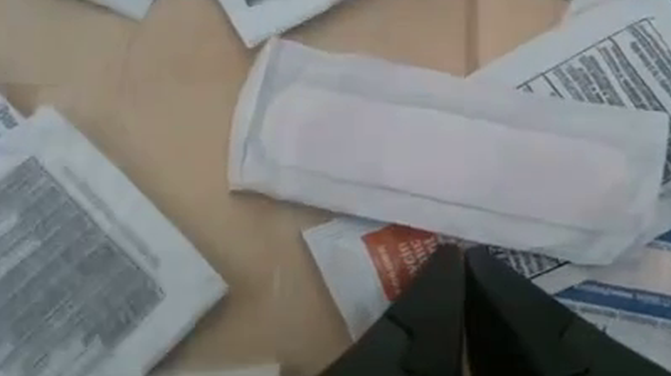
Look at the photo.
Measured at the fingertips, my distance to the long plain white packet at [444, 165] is 23 mm.
